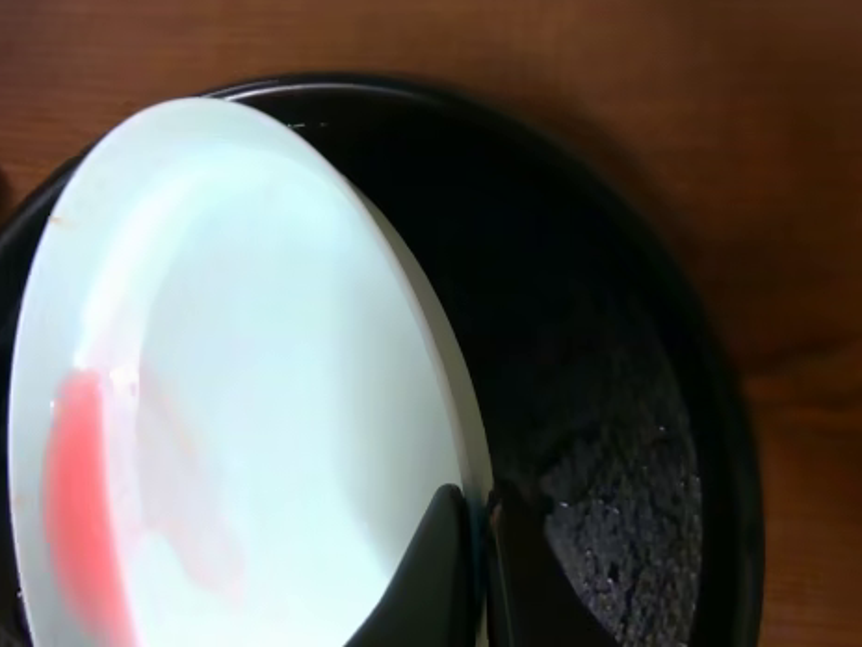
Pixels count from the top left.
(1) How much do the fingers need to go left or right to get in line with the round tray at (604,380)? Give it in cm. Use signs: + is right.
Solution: 6
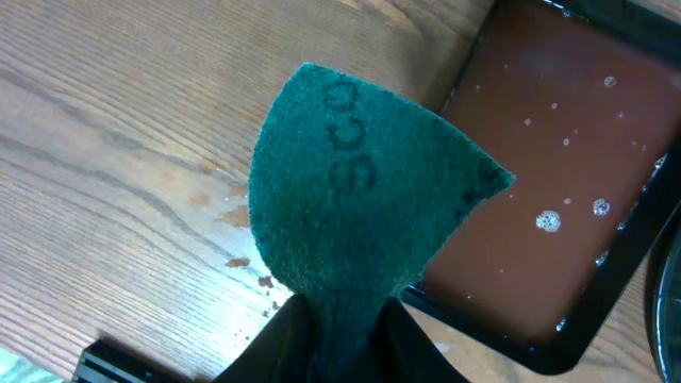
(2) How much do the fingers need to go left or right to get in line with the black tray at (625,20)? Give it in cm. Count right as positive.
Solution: 22
